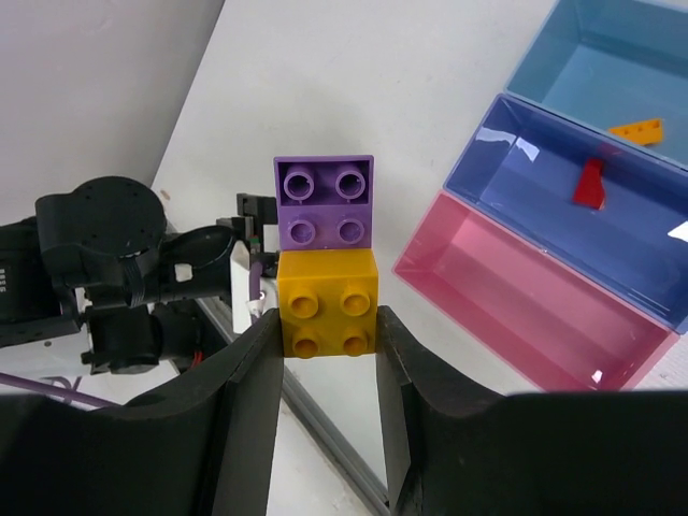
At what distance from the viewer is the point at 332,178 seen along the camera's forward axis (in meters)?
0.140

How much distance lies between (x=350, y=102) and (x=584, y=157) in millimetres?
238

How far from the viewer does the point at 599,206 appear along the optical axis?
11.57 inches

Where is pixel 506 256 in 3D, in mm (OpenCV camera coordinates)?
(130, -4, 344)

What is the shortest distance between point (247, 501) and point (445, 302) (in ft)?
0.820

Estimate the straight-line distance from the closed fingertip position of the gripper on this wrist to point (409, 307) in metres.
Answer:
0.258

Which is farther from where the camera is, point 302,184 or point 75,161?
point 75,161

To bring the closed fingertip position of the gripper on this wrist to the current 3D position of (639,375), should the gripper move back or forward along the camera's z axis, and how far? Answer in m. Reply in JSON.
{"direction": "forward", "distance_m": 0.080}

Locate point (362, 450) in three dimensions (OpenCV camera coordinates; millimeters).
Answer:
(17, 189, 422)

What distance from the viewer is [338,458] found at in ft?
1.444

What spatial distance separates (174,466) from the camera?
0.181 feet

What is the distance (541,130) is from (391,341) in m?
0.269

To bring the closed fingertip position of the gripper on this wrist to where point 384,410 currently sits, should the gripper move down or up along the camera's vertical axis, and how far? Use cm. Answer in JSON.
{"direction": "down", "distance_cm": 2.2}

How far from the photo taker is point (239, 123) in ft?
1.823

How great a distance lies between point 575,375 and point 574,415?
0.325m

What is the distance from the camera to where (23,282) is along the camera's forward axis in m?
0.281

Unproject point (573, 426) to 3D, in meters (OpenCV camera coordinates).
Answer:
(0.017, 0.013, 0.032)

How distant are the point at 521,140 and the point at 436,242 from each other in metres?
0.105

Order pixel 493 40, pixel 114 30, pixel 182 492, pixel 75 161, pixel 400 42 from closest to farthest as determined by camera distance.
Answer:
pixel 182 492
pixel 493 40
pixel 400 42
pixel 114 30
pixel 75 161

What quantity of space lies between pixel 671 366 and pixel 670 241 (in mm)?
83

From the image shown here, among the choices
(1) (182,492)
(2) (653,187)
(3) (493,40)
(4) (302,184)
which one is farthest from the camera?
(3) (493,40)

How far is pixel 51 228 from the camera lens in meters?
0.245

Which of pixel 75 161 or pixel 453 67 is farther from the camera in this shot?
pixel 75 161

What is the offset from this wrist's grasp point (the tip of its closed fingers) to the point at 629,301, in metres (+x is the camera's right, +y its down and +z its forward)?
(0.165, 0.004, 0.088)

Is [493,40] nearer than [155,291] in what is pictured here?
No

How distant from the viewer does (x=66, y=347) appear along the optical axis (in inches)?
16.37

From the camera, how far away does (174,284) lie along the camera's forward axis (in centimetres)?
32.1
